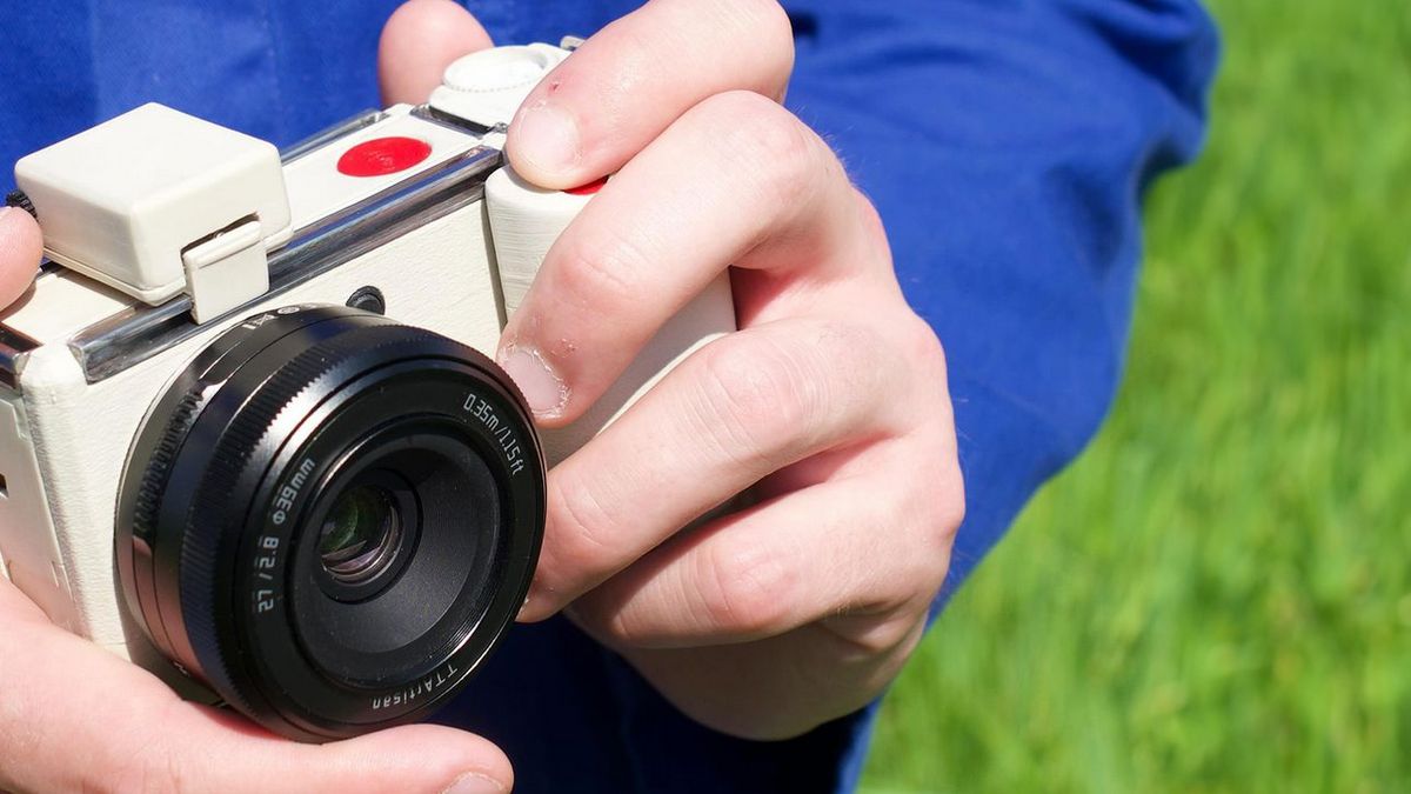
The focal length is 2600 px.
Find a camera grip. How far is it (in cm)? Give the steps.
Location: (525, 258)
Endpoints: (486, 181), (661, 377)
Size in pixels = √((661 - 486)² + (377 - 181)²) = 263 px
True size ≈ 3.9 cm
Depth = focal length · true size / size in pixels = 2600 · 3.9 / 263 = 38.6 cm
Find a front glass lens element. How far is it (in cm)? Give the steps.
Location: (360, 534)
Endpoints: (339, 581), (380, 486)
Size in pixels = √((380 - 339)² + (581 - 486)²) = 103 px
True size ≈ 1.5 cm
Depth = focal length · true size / size in pixels = 2600 · 1.5 / 103 = 37.9 cm
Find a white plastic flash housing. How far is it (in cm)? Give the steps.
Location: (161, 205)
Endpoints: (17, 182), (288, 219)
Size in pixels = √((288 - 17)² + (219 - 182)²) = 274 px
True size ≈ 3.7 cm
Depth = focal length · true size / size in pixels = 2600 · 3.7 / 274 = 35.1 cm
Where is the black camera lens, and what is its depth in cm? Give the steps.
Location: (332, 519)
Endpoints: (192, 675), (480, 358)
Size in pixels = √((480 - 192)² + (675 - 358)²) = 428 px
True size ≈ 5.9 cm
Depth = focal length · true size / size in pixels = 2600 · 5.9 / 428 = 35.8 cm
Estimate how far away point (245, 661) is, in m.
0.349
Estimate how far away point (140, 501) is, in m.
0.352
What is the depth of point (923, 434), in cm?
39.5
